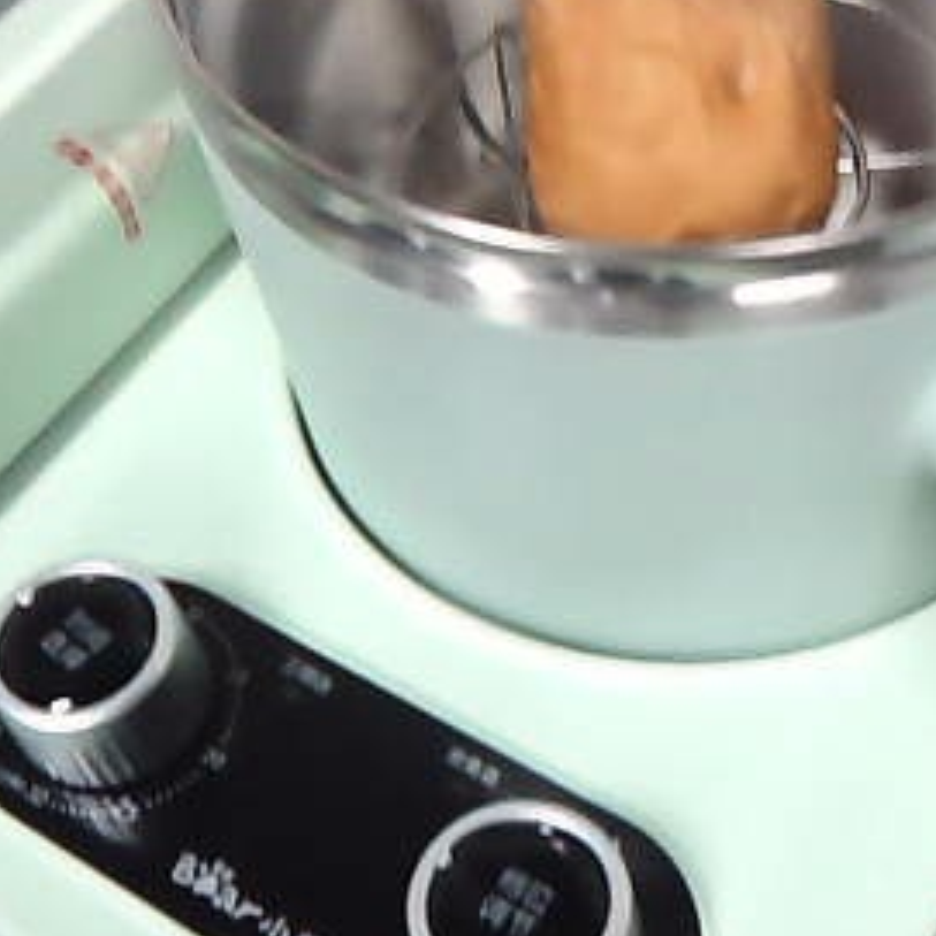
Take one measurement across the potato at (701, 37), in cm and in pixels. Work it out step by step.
Real size ≈ 4.6 cm
Edges: (524, 47), (828, 31)
Apparent size = √((828 - 524)² + (47 - 31)²) = 304 px
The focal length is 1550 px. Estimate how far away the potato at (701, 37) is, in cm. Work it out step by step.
Distance = focal length · real size / apparent size = 1550 · 4.6 / 304 = 23.5 cm
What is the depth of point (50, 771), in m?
0.26
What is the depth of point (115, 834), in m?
0.26
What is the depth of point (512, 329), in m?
0.20
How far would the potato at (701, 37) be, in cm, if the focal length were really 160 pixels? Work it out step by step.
Distance = focal length · real size / apparent size = 160 · 4.6 / 304 = 2.4 cm
